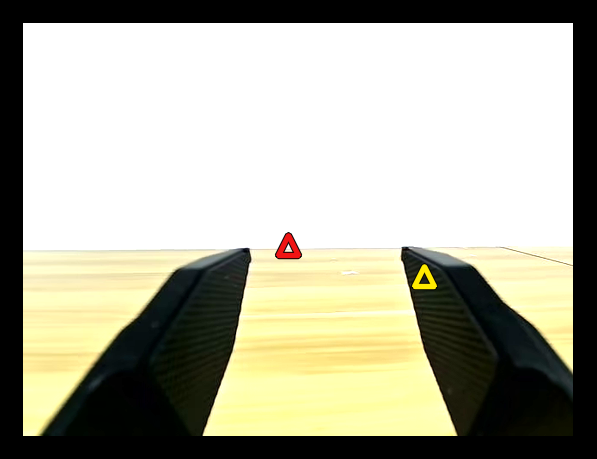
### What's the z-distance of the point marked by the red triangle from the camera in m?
0.674

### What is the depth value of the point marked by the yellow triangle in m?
0.081

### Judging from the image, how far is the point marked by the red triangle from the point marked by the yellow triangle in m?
0.598

